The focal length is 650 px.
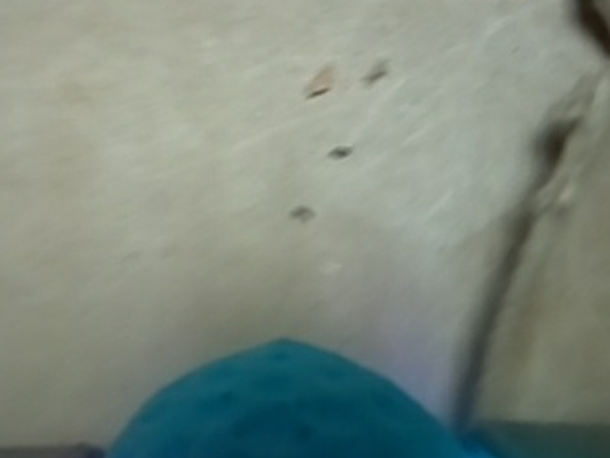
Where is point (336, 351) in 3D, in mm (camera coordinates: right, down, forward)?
(3, 13, 70)

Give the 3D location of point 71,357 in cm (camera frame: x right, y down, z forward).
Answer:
(-2.5, 1.4, 6.8)

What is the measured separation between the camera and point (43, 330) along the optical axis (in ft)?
0.22

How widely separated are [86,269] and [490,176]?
0.04 metres

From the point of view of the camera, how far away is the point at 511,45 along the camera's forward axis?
0.07 metres

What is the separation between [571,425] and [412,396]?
1.7 centimetres

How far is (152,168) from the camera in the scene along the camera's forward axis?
2.73 inches

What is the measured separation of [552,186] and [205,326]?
0.134 feet

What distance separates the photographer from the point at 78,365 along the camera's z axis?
0.223 ft

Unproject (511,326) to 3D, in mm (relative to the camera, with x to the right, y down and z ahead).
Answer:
(23, 11, 71)

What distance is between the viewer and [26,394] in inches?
2.65

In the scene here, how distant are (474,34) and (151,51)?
0.04 metres

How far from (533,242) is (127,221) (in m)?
0.04

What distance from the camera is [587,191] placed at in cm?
7.2

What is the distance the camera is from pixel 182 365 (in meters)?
0.07

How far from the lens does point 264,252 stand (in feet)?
0.23

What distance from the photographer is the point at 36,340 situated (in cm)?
6.8
